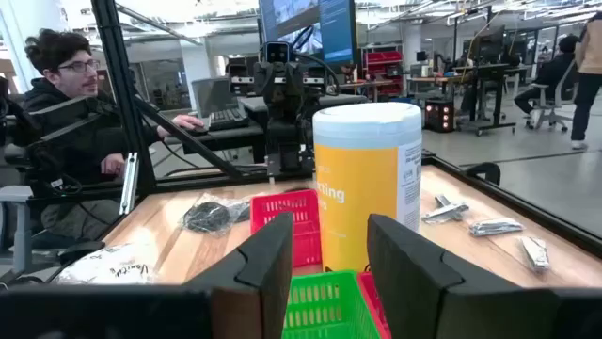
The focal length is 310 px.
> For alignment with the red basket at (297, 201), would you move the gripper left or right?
left
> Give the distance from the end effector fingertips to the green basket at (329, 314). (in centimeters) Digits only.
24.6
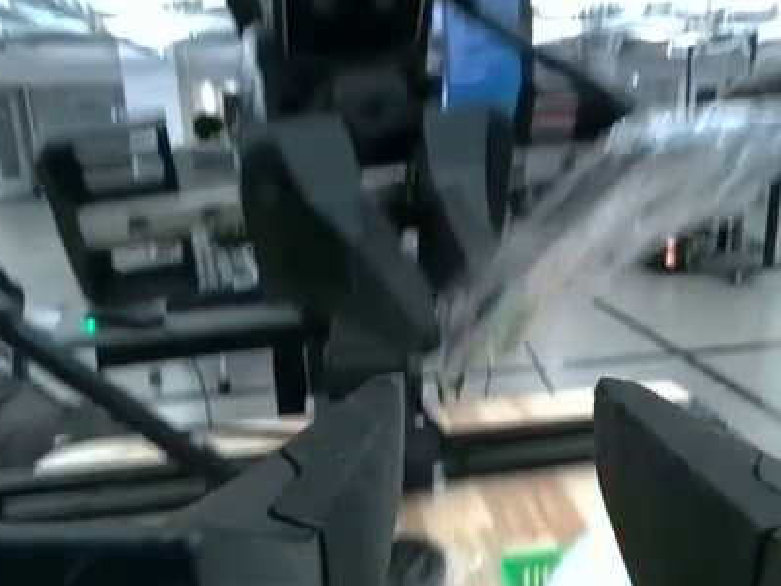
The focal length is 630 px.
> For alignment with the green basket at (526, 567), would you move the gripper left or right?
right
